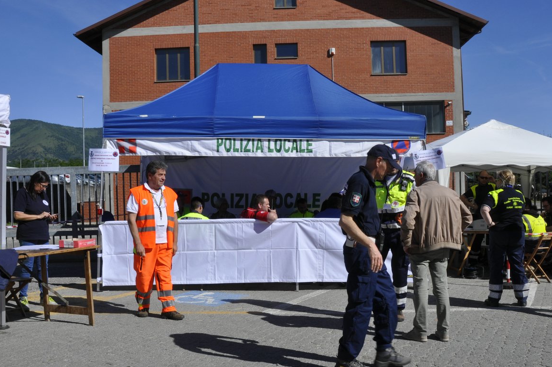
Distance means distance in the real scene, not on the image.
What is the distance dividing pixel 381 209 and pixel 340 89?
570cm

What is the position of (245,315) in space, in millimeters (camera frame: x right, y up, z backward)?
(-386, -1683, -7106)

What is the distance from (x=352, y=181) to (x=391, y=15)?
24.0m

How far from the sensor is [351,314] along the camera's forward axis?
15.0ft

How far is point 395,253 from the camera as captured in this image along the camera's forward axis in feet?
22.3

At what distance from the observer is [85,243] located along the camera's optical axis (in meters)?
6.82

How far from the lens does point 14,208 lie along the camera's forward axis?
754cm

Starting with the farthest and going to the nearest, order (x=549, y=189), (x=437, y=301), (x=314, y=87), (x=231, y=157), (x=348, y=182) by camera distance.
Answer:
1. (x=549, y=189)
2. (x=231, y=157)
3. (x=314, y=87)
4. (x=437, y=301)
5. (x=348, y=182)

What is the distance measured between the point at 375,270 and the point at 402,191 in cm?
266

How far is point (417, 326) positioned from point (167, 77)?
23220 millimetres

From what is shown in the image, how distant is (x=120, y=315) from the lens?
7.19m

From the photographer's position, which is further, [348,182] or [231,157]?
[231,157]

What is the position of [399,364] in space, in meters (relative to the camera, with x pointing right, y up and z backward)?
(1.09, -1.59, -4.87)

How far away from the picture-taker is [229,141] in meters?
9.21

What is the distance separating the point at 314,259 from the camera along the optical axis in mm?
8956

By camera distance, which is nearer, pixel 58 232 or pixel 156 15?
pixel 58 232

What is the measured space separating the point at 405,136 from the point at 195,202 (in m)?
3.82

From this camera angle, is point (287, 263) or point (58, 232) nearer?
point (287, 263)

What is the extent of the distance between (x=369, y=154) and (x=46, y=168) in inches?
411

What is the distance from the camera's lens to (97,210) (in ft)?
43.3

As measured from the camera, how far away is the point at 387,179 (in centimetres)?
649

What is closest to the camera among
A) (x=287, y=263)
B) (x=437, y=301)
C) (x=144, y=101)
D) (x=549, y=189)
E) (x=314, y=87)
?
(x=437, y=301)

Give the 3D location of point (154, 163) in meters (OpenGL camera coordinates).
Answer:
(-1.52, 0.25, -7.04)
